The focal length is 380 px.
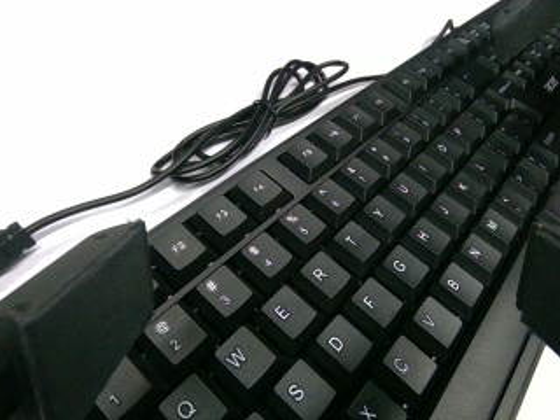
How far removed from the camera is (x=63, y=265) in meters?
0.07

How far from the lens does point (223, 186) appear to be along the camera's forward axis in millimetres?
151

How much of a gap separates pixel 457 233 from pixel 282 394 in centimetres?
9.4

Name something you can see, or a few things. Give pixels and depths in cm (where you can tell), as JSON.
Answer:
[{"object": "coiled cable", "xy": [252, 123]}, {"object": "keyboard", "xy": [368, 237], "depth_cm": 14.1}]

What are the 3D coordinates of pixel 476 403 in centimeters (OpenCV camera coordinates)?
(6.0, 5.9, 11.2)

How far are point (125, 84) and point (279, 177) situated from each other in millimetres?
113

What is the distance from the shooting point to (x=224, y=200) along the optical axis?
0.14 metres

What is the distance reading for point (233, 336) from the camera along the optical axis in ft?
0.37

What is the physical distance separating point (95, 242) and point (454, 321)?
0.11m

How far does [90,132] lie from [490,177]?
190mm

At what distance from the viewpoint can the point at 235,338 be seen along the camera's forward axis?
114 mm

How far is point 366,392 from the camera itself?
0.360 ft

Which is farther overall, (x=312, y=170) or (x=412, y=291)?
(x=312, y=170)

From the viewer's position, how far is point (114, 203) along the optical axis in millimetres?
162

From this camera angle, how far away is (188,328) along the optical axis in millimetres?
114

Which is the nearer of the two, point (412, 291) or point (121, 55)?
point (412, 291)

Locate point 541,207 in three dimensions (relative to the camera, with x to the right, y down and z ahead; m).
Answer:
(0.124, -0.001, 0.173)
